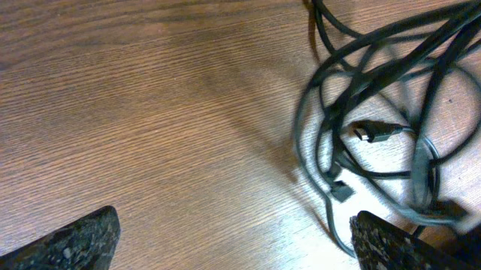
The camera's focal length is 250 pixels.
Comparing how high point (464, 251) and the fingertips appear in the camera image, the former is lower.
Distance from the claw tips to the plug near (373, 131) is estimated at 7.5 in.
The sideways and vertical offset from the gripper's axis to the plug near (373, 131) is 5.0 in right and 1.0 in down.
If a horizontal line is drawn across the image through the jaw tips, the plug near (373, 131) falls above it.
